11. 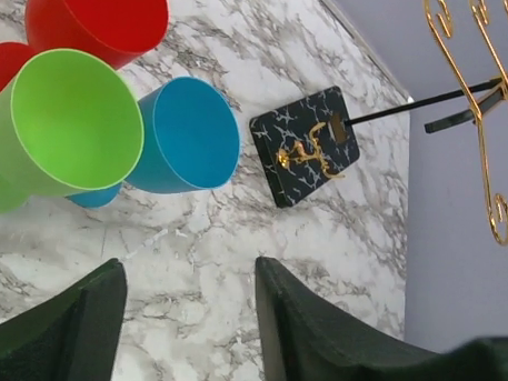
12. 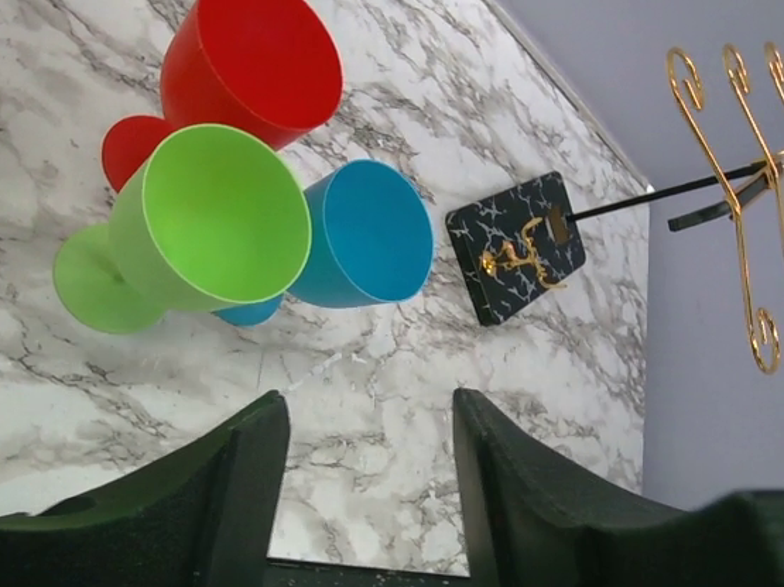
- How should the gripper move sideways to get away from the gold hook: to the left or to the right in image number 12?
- left
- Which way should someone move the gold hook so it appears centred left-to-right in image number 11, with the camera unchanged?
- left
